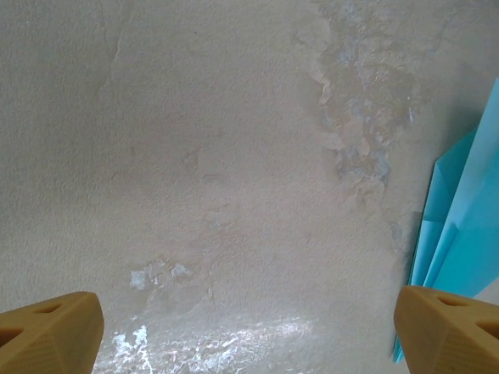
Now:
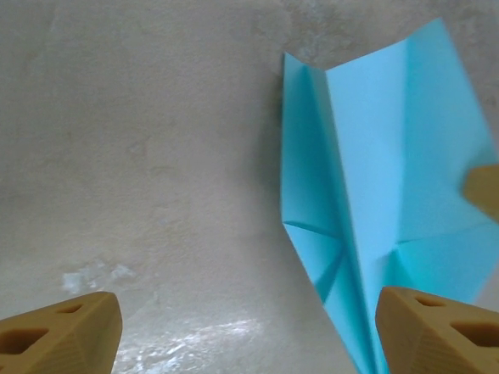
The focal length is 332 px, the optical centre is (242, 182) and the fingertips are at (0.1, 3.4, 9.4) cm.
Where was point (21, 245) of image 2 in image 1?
[97, 246]
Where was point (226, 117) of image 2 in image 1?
[270, 125]
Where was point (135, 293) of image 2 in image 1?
[192, 290]
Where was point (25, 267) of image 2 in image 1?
[99, 265]
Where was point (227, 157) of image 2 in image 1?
[273, 162]
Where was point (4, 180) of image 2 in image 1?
[81, 191]
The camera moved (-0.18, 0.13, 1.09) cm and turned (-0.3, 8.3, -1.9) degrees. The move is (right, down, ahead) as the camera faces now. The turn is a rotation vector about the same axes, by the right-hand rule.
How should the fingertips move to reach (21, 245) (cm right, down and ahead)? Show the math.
Same point in image 1: (97, 246)
Lens distortion: small, but the shift is too small to rely on once the turn is undone
Depth by eye ≈ 12.8 cm
Right of the camera = (x - centre x) · depth / focal length = (21 - 242) · 12.8 / 332 = -8.5 cm
Down from the camera = (y - centre y) · depth / focal length = (245 - 182) · 12.8 / 332 = 2.4 cm
Offset = (right, down, depth) - fingertips = (-8.5, 2.4, 12.8) - (0.1, 3.4, 9.4) = (-8.6, -1.0, 3.4) cm
Between the fingers? no
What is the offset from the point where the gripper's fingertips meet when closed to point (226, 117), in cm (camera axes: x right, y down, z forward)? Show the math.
Same point in image 1: (270, 125)
Lens distortion: small
Without the rotation = (270, 125) rotated by (0.3, -8.3, 1.9) degrees = (224, 123)
Parallax in y = 123 - 117 = 6 px, too small to triangulate
Depth by eye ≈ 17.1 cm
Right of the camera = (x - centre x) · depth / focal length = (226 - 242) · 17.1 / 332 = -0.8 cm
Down from the camera = (y - centre y) · depth / focal length = (117 - 182) · 17.1 / 332 = -3.3 cm
Offset = (right, down, depth) - fingertips = (-0.8, -3.3, 17.1) - (0.1, 3.4, 9.4) = (-0.9, -6.7, 7.7) cm
Between the fingers? no
